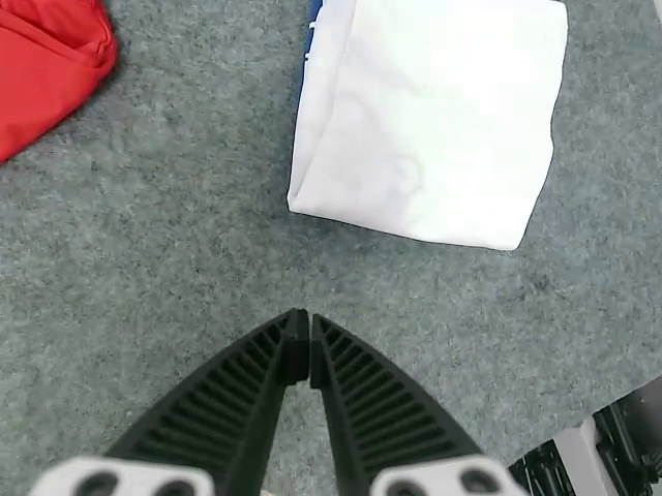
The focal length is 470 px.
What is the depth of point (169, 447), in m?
0.082
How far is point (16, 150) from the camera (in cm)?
26.3
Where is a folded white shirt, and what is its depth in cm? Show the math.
Position in the image: (434, 115)
Edges: (300, 97), (550, 128)
Size in pixels = √((550 - 300)² + (128 - 97)²) = 252 px
Real size ≈ 15.1 cm
Depth = focal length · real size / size in pixels = 470 · 15.1 / 252 = 28.2 cm
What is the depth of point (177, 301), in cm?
27.7
